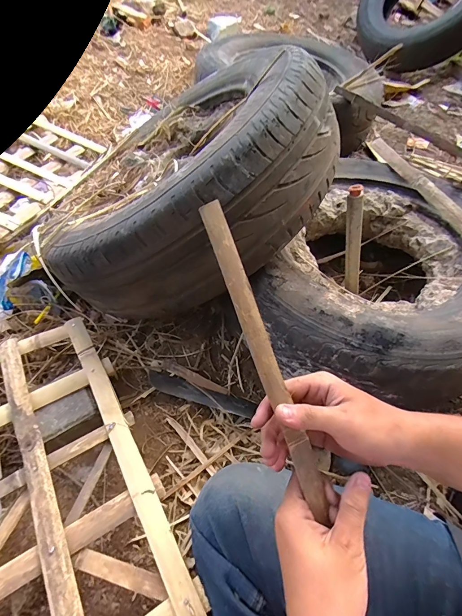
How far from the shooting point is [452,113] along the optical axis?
1.441 meters

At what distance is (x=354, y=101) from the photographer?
37.56 inches

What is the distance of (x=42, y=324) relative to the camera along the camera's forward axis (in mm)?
687

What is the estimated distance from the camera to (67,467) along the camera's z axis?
1.741 ft

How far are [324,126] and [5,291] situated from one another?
0.677m

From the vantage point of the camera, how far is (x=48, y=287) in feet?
2.238

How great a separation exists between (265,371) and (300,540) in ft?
0.413

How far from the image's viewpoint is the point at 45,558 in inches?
15.56

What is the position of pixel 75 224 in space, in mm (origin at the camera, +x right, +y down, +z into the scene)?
(-272, -147, 580)

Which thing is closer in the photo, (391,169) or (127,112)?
(391,169)

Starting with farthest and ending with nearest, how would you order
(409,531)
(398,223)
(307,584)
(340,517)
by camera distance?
(398,223) → (409,531) → (340,517) → (307,584)

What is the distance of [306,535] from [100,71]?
161.0 centimetres

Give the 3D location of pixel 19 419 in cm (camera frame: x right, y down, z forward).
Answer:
(-32.1, 16.9, 50.2)

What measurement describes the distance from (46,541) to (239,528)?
241 mm

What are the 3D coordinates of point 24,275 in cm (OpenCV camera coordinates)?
(-42.7, -6.7, 68.5)

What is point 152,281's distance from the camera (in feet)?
1.586

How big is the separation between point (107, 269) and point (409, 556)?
0.509 metres

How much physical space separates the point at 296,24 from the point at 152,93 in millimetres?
1330

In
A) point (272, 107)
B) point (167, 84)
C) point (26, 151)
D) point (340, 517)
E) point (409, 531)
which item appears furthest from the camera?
point (167, 84)

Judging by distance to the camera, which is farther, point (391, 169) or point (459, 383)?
point (391, 169)

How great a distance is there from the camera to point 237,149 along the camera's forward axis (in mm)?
416

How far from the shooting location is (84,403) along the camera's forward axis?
0.540m

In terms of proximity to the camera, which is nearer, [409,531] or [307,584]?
[307,584]
